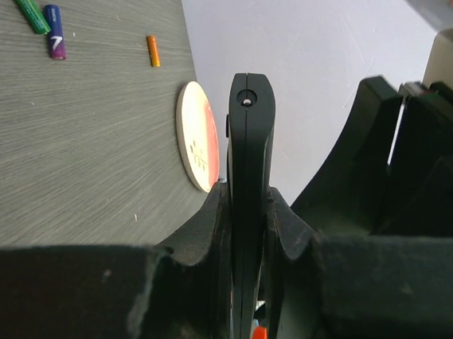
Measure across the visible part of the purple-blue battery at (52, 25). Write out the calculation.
Actual span ≈ 4.3 cm
Opposite edges: (50, 5), (58, 59)
Span in pixels = √((58 − 50)² + (59 − 5)²) = 55 px
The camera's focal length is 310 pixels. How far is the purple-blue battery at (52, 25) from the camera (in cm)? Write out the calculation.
Distance = focal length × actual span ÷ span in pixels = 310 × 4.3 ÷ 55 = 24.2 cm
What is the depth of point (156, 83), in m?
0.449
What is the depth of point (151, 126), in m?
0.417
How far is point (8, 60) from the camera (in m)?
0.212
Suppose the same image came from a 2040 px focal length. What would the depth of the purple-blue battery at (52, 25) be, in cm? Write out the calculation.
Distance = focal length × actual span ÷ span in pixels = 2040 × 4.3 ÷ 55 = 159.5 cm
